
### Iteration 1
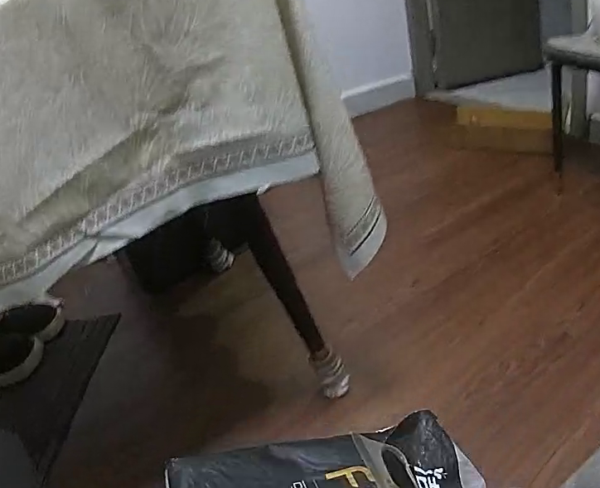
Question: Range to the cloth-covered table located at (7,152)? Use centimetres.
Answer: 40.7

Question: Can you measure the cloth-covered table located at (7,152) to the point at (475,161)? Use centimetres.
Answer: 141.2

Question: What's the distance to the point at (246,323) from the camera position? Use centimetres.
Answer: 106.6

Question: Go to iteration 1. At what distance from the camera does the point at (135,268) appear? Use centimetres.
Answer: 117.6

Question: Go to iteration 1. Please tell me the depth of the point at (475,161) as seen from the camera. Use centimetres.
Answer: 155.0


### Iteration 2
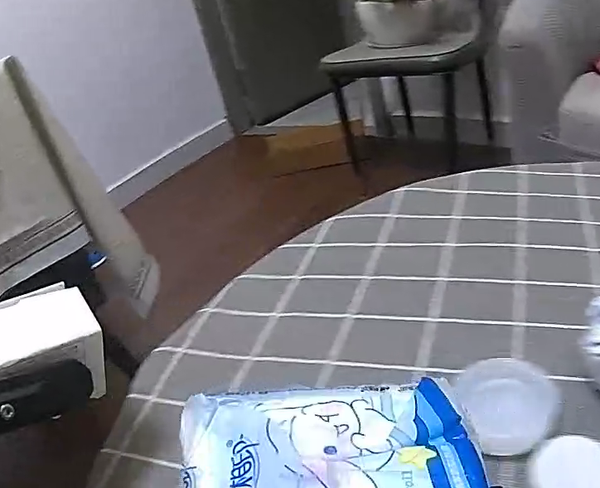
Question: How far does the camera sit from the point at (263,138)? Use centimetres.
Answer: 232.9

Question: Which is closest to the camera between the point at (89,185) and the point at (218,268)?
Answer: point at (89,185)

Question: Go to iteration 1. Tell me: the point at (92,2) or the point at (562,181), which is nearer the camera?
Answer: point at (92,2)

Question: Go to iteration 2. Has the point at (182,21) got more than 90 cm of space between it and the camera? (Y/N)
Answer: Y

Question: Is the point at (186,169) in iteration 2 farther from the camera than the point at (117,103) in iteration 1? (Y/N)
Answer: Y

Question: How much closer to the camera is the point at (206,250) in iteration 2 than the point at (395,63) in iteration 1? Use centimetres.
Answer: 68.8

